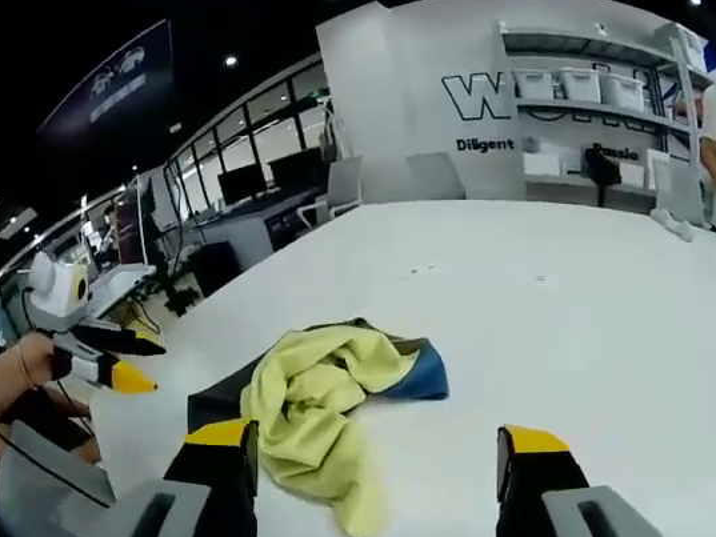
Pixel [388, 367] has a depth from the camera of 27 cm.
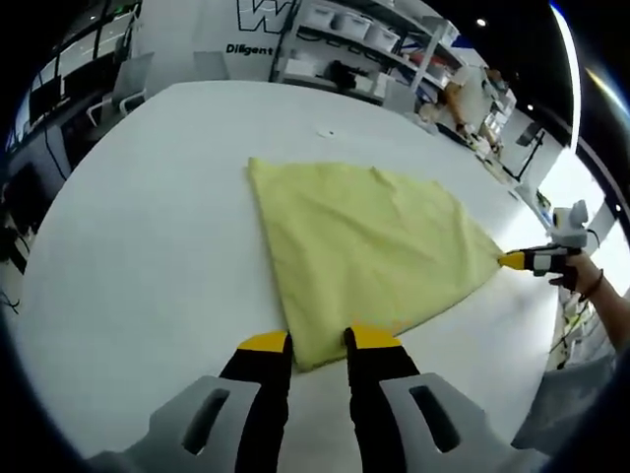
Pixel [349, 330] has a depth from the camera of 11 cm.
